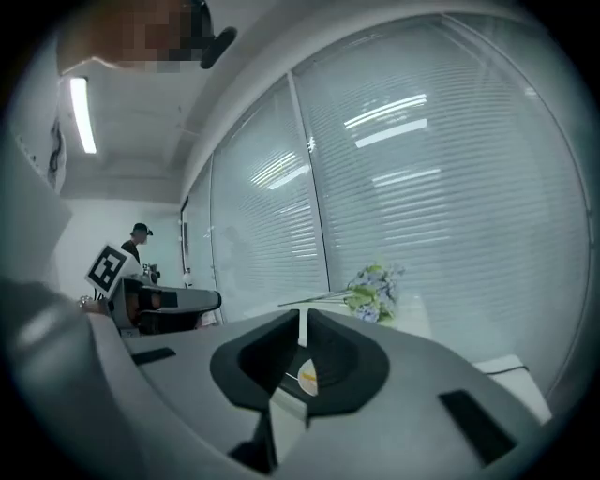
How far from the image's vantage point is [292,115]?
0.614 metres

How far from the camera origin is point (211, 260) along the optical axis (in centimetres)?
120.8

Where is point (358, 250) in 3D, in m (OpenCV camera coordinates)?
(0.184, 0.037, 0.444)

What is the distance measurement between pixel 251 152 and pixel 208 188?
81.5 centimetres

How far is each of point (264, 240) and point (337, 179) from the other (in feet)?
1.497

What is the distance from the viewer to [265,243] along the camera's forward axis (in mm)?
711

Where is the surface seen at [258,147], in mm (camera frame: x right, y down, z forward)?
(-277, -576, 776)

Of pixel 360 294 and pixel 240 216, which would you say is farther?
pixel 240 216

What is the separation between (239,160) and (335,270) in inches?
38.97

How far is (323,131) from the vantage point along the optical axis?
1.669 ft

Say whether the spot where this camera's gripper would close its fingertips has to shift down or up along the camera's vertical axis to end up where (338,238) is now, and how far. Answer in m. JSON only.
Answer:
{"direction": "up", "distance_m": 0.056}

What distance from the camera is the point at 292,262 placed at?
60.9 cm

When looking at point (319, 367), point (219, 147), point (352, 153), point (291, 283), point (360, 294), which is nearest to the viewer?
point (319, 367)

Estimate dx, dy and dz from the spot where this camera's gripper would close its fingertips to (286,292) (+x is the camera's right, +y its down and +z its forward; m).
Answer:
(-0.067, 0.195, 0.523)

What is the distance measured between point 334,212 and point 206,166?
68.47 inches

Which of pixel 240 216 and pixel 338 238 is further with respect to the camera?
pixel 240 216

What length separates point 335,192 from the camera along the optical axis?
0.491m

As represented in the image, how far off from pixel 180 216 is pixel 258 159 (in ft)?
9.252

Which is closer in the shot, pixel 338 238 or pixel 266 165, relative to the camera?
pixel 338 238

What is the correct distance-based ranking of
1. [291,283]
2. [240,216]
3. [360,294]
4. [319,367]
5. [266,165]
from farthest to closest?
[240,216] > [266,165] > [291,283] > [360,294] > [319,367]

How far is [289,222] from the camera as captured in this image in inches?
24.33

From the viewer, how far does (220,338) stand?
0.055 metres

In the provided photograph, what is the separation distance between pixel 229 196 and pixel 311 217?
770mm

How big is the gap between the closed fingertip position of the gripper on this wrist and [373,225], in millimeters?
398

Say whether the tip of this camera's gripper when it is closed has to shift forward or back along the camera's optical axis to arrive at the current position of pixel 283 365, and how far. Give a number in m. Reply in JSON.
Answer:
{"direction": "back", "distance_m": 0.028}

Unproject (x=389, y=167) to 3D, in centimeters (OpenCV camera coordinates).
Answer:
(27.5, -22.8, 37.8)

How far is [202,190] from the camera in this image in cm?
145.3
